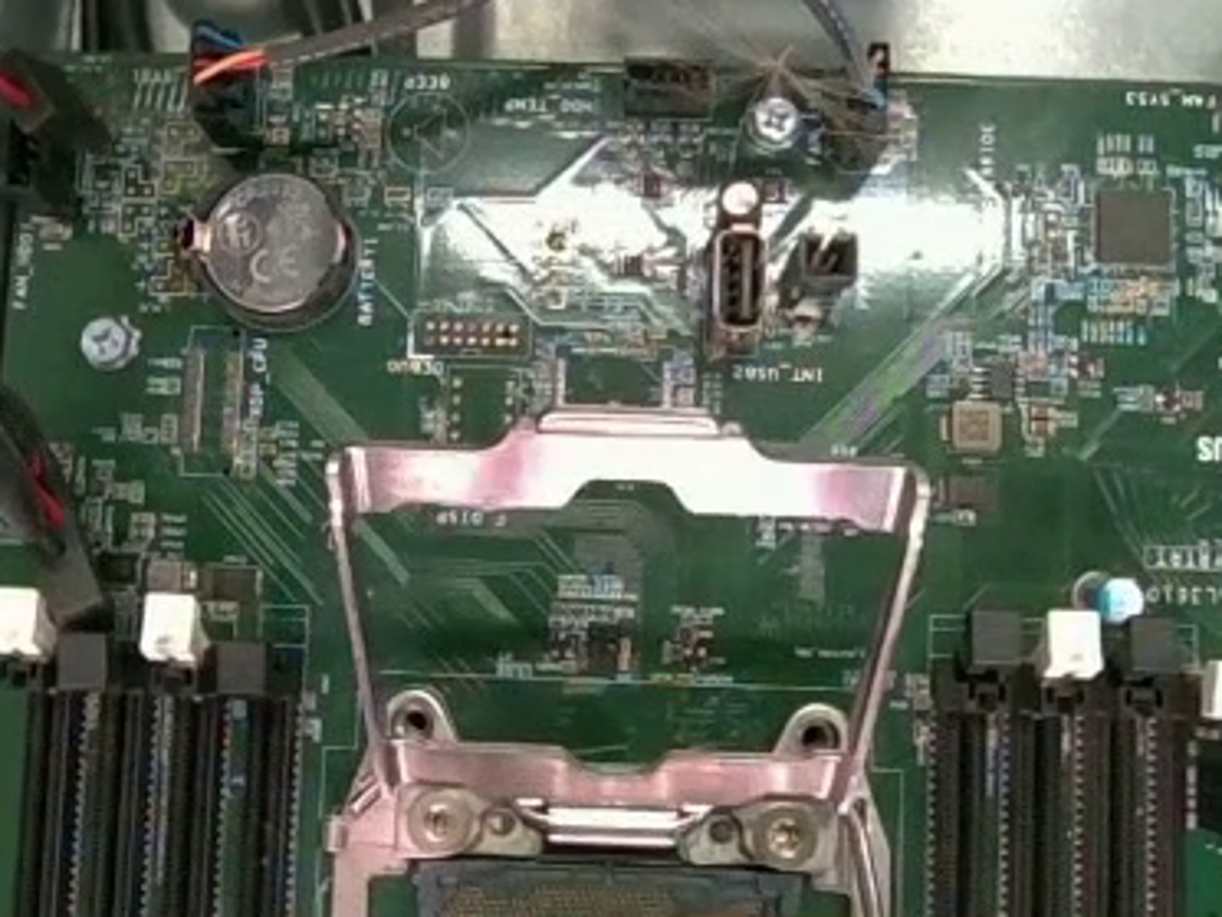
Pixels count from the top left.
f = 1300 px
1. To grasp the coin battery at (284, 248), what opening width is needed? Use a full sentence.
Measured across, the coin battery at (284, 248) comes to 2.1 cm.
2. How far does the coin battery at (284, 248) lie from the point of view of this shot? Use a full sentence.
From the viewpoint of this photo, the coin battery at (284, 248) is 18.1 cm away.
